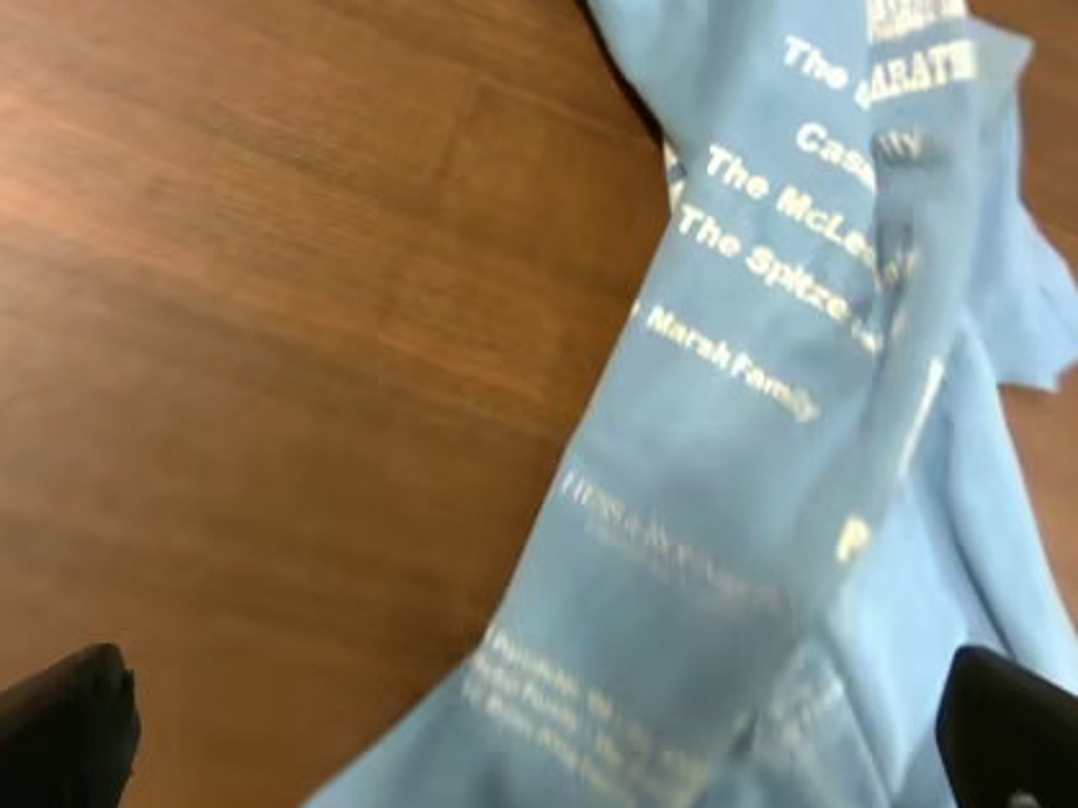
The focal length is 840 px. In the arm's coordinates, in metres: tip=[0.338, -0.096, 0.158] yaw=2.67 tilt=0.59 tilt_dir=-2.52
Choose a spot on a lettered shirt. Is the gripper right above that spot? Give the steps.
Lettered shirt: pixel (801, 443)
Spot straight below the gripper: (379, 532)
Offset right in the image ≈ 0.121 m
Offset up in the image ≈ 0.028 m
Image right, in the arm's axes = (cos(yaw), sin(yaw)) = (cos(2.67), sin(2.67)) = (-0.891, 0.454)
Image up, in the arm's axes = (-sin(yaw), cos(yaw)) = (-0.454, -0.891)
Move = offset right * image right + offset up * image up = 0.121 * (-0.891, 0.454) + 0.028 * (-0.454, -0.891) = (-0.121, 0.030) m
Target = tip + move = (0.338, -0.096) + (-0.121, 0.030) = (0.217, -0.066) m
Length of the move = sqrt((-0.121)^2 + 0.030^2) = 0.125 m
Lined up (within 0.02 m)? 0.125 >= 0.02, so no
